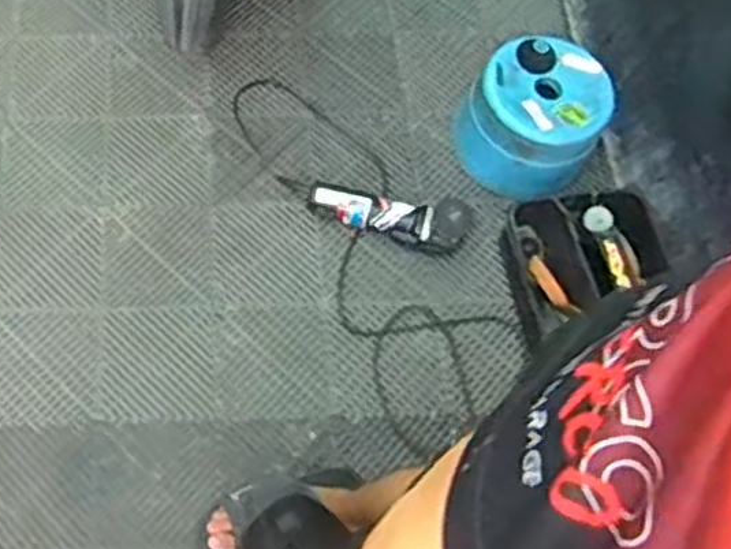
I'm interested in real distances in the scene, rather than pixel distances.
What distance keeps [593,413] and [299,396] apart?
4.118 feet

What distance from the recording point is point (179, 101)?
168.7 cm

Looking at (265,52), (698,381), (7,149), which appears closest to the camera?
(698,381)

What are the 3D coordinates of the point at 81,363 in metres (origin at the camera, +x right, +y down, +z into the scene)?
(-0.484, 0.155, 1.479)

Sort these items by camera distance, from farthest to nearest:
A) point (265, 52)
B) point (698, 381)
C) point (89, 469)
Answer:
1. point (265, 52)
2. point (89, 469)
3. point (698, 381)

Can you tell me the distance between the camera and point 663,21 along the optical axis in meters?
1.617

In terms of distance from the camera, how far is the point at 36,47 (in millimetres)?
1680

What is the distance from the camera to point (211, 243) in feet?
5.249

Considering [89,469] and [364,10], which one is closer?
[89,469]

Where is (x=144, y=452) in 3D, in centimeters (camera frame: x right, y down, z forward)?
(-36.5, 29.4, 145.8)

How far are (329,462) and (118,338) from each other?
41.3cm

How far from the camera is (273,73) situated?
1755mm

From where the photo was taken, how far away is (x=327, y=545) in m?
1.024

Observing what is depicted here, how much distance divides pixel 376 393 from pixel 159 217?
49.9 cm

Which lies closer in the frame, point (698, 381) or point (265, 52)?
point (698, 381)

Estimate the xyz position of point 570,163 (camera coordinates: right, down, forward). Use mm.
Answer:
(358, -203, 1656)

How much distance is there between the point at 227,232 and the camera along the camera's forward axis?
161.2 cm

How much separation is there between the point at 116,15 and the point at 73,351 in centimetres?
70.2

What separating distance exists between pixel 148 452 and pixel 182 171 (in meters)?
0.522

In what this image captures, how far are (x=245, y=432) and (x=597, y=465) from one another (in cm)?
125.8

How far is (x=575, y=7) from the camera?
187.8 centimetres

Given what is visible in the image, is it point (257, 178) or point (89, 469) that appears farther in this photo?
point (257, 178)

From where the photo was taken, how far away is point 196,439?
4.881ft
